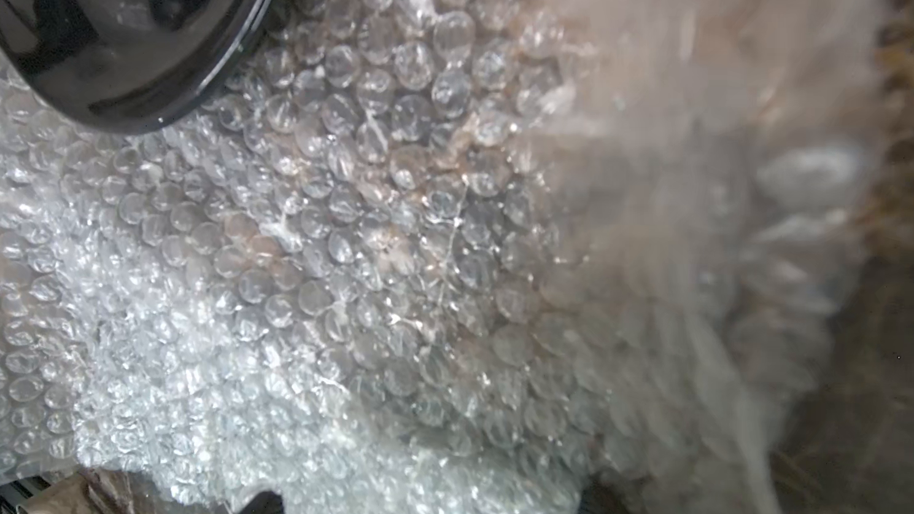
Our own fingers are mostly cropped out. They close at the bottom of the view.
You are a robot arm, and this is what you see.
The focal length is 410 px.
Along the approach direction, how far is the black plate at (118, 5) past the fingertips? 5.8 centimetres
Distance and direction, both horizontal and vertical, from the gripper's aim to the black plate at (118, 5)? left by 8.0 centimetres and up by 9.8 centimetres
